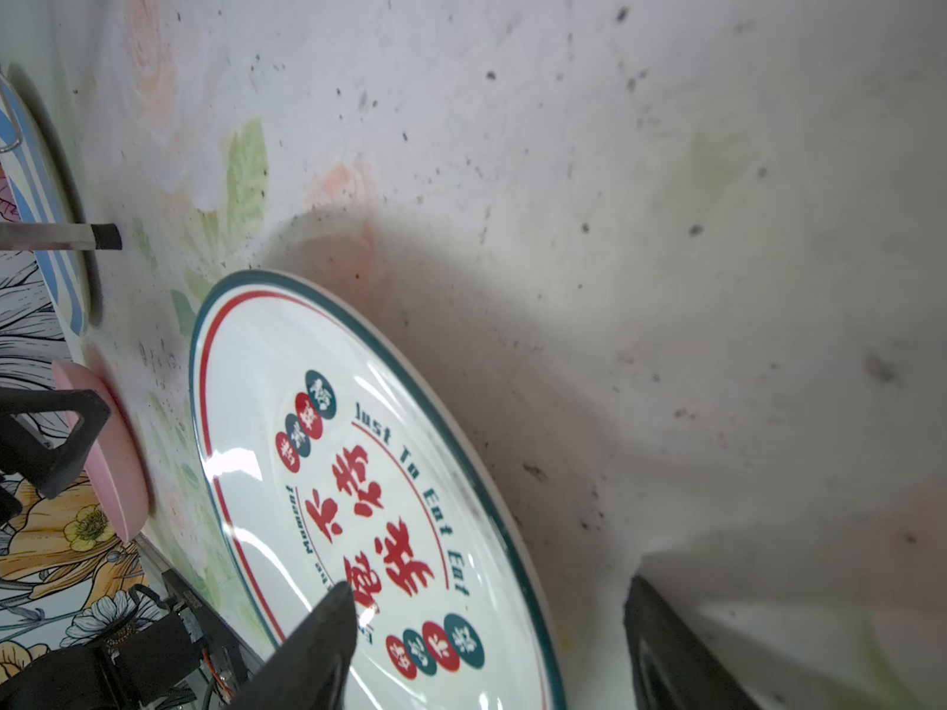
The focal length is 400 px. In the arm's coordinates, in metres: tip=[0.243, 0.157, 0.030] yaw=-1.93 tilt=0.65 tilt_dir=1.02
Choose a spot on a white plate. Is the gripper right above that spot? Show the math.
White plate: pixel (345, 471)
Spot straight below the gripper: (540, 542)
Offset right in the image ≈ -0.073 m
Offset up in the image ≈ 0.000 m
Image right, in the arm's axes = (cos(yaw), sin(yaw)) = (cos(-1.93), sin(-1.93)) = (-0.352, -0.936)
Image up, in the arm's axes = (-sin(yaw), cos(yaw)) = (0.936, -0.352)
Move = offset right * image right + offset up * image up = -0.073 * (-0.352, -0.936) + 0.000 * (0.936, -0.352) = (0.026, 0.068) m
Target = tip + move = (0.243, 0.157) + (0.026, 0.068) = (0.269, 0.225) m
Length of the move = sqrt(0.026^2 + 0.068^2) = 0.073 m
Lined up (within 0.02 m)? 0.073 >= 0.02, so no
